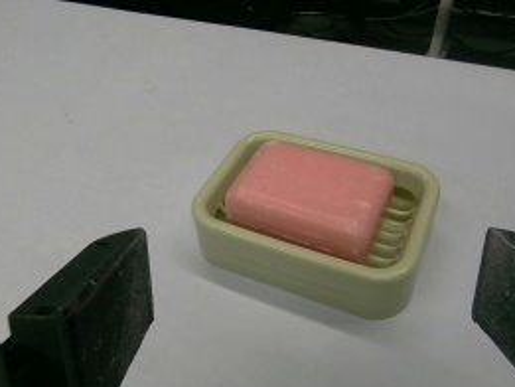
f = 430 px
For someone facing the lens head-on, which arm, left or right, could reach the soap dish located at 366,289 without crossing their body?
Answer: left
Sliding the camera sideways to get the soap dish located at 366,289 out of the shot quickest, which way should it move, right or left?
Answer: left
